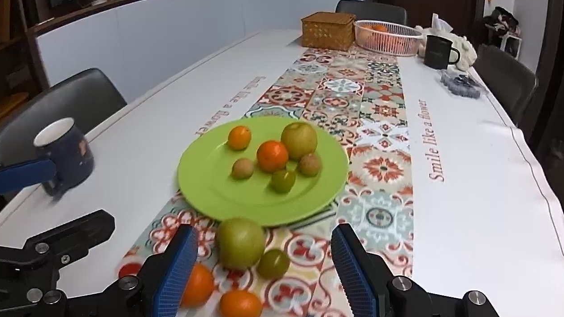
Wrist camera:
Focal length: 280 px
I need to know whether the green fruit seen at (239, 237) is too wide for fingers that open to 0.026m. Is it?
Yes
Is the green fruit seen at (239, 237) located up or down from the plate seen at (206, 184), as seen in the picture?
down
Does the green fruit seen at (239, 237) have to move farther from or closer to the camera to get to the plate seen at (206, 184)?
farther
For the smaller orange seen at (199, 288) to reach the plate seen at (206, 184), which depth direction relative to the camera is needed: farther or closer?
farther
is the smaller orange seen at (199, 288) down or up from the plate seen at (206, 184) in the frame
down
